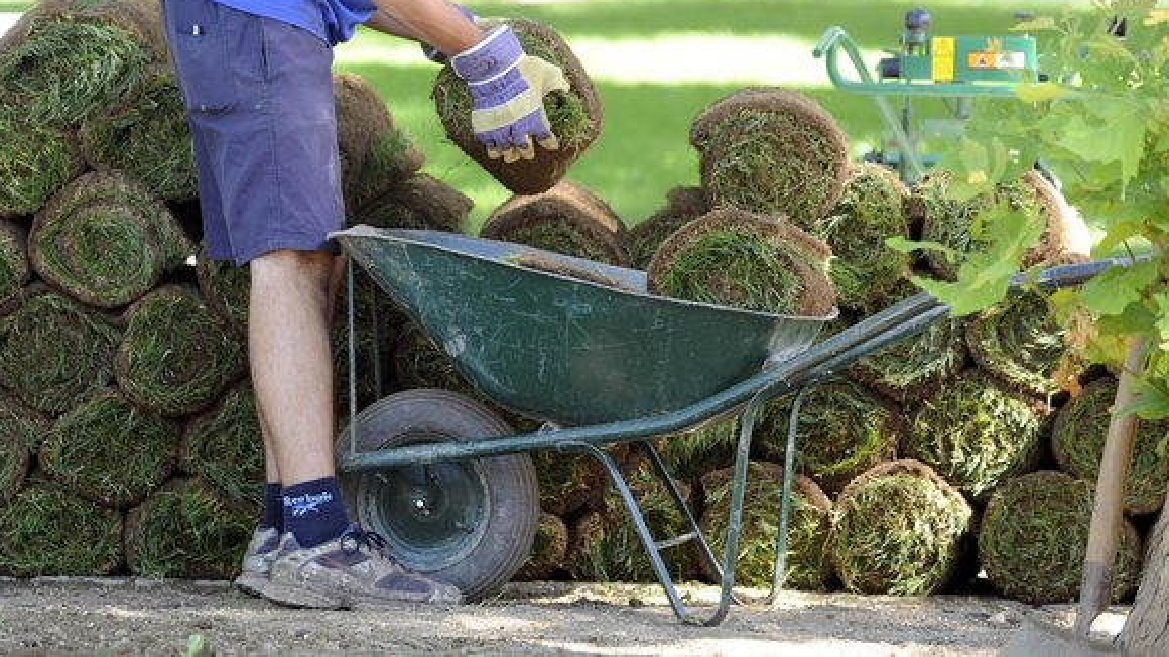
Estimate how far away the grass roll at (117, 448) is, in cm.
989.8
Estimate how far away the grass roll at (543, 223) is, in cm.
1005.5
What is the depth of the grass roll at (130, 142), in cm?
994.5
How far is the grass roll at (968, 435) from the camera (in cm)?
971.9
